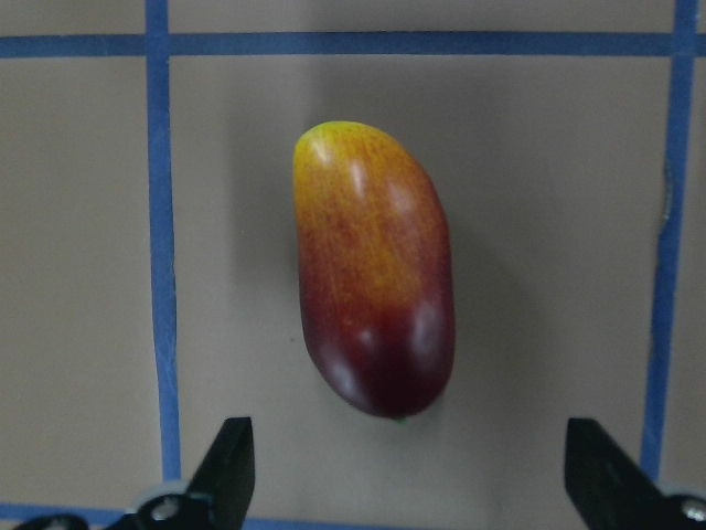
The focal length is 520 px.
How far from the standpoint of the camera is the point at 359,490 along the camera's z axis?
265 millimetres

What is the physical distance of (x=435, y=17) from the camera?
225 mm

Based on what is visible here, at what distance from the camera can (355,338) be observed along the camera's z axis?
0.620ft

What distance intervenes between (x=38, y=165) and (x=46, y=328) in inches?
3.17

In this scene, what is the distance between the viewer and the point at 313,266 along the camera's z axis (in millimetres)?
194

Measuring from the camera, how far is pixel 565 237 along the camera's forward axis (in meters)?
0.240

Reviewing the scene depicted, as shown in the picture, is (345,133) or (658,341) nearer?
(345,133)

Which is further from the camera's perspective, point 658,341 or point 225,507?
point 658,341

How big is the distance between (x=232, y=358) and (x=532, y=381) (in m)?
0.148

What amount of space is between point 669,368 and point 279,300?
191 millimetres

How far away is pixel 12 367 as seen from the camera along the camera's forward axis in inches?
10.30

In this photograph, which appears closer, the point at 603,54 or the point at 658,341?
the point at 603,54

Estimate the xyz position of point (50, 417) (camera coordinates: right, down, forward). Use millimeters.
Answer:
(-161, 80, 265)

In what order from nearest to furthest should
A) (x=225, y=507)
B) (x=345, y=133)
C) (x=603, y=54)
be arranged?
(x=225, y=507)
(x=345, y=133)
(x=603, y=54)

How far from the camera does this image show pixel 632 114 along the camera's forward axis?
228mm

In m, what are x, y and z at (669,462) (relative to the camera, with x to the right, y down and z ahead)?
(0.154, 0.099, 0.257)

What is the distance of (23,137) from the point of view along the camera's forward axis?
0.790 ft

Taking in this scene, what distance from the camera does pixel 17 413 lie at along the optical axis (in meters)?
0.265

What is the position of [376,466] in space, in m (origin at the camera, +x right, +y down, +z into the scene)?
(0.007, 0.104, 0.263)

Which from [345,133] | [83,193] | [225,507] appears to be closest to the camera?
[225,507]

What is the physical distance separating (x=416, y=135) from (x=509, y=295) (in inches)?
3.42

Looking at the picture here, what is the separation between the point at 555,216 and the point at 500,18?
0.091 m

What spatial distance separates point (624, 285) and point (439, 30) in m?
0.145
